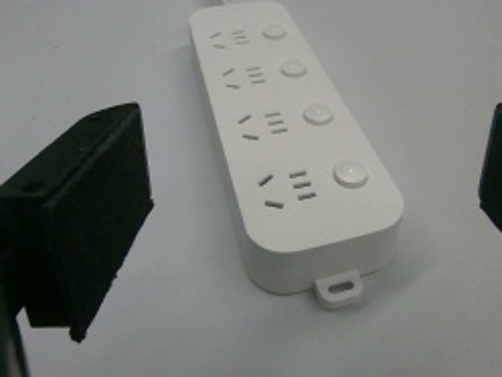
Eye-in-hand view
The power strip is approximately 6.7 cm in width.
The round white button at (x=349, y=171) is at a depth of 19.2 cm.
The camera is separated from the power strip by 18.6 cm.
